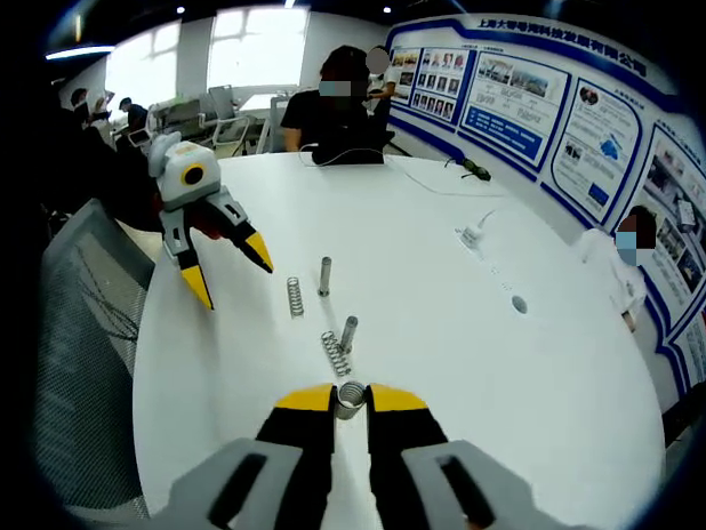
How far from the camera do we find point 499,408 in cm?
21.6

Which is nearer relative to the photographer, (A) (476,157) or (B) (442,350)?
(B) (442,350)

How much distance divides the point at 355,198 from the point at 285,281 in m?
0.282

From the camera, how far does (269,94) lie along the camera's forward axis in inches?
117.02

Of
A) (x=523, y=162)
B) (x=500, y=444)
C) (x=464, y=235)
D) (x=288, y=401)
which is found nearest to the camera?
(x=288, y=401)

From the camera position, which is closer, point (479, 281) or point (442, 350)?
point (442, 350)

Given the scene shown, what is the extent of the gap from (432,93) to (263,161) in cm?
304.6

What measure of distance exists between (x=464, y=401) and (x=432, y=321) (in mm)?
116

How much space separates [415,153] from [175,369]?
3.664 meters

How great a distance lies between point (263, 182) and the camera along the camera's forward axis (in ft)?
1.715

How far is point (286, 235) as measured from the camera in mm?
388

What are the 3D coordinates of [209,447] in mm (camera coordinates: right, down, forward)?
(-136, 171, 147)

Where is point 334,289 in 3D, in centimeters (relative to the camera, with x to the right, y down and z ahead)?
(-2.5, 3.3, 32.0)

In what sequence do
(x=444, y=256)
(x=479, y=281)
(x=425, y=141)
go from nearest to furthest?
(x=479, y=281)
(x=444, y=256)
(x=425, y=141)

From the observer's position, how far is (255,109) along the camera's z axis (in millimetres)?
1546

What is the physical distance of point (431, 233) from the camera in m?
0.461

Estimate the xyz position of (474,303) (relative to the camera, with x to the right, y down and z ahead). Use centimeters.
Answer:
(19.0, 5.9, 34.0)

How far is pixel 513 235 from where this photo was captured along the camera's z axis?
54.5 centimetres

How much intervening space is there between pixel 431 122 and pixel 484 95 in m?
0.991

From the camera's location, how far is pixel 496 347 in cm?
28.4

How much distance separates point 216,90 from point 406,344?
99.33 inches

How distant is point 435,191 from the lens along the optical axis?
2.085ft

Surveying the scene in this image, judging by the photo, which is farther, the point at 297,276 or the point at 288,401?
the point at 297,276
